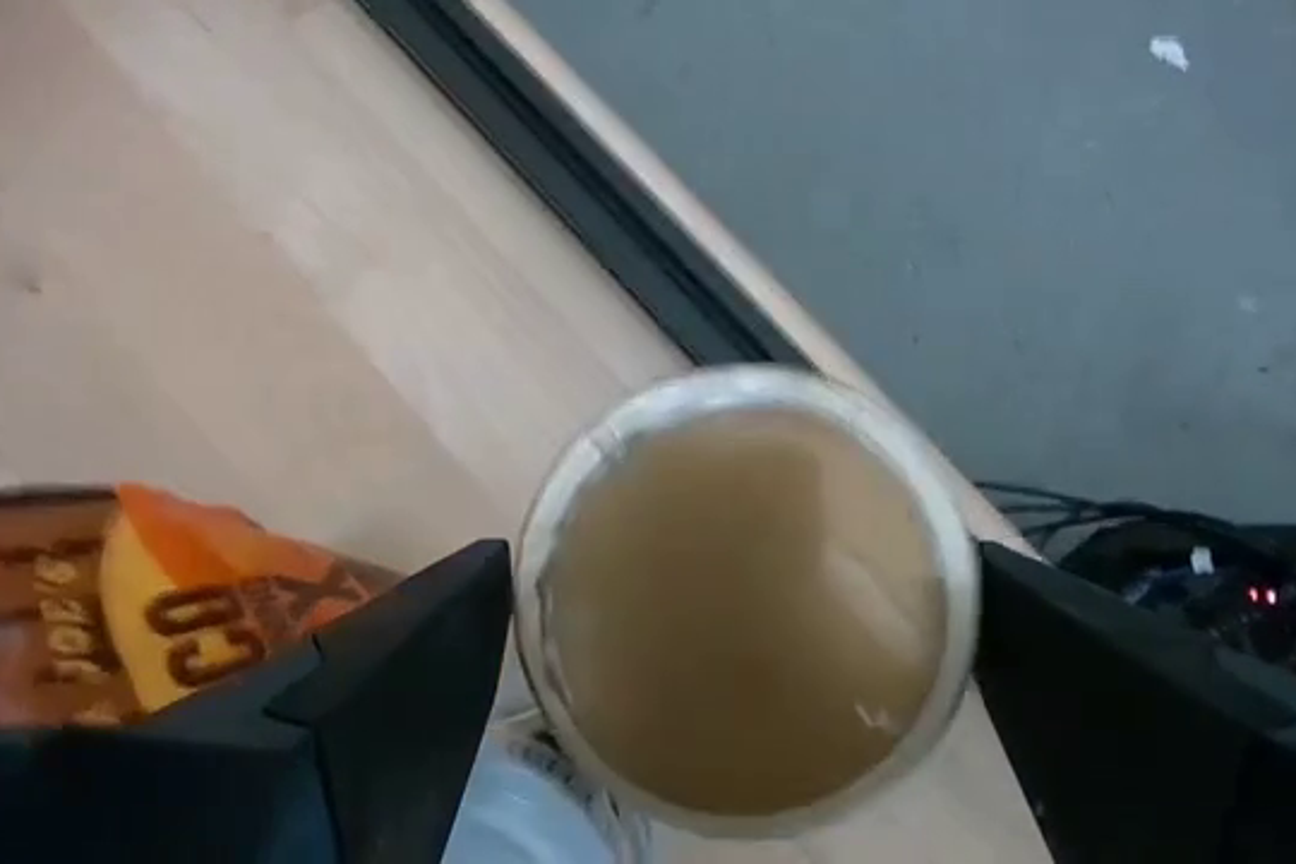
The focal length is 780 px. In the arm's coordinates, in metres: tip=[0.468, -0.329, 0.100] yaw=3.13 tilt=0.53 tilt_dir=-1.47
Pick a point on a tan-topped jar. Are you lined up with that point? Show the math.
Tan-topped jar: pixel (745, 610)
Spot straight below the gripper: (736, 569)
Offset right in the picture ≈ 0.000 m
Offset up in the picture ≈ -0.005 m
Picture right, in the arm's axes = (cos(yaw), sin(yaw)) = (cos(3.13), sin(3.13)) = (-1.000, 0.012)
Picture up, in the arm's axes = (-sin(yaw), cos(yaw)) = (-0.012, -1.000)
Move = offset right × picture right + offset up × picture up = 0.000 × (-1.000, 0.012) + (-0.005) × (-0.012, -1.000) = (0.000, 0.005) m
New position = tip + move = (0.468, -0.329) + (0.000, 0.005) = (0.468, -0.324) m
Distance to move = √(0.000² + 0.005²) = 0.005 m
Lined up (within 0.02 m)? 0.005 < 0.02, so yes
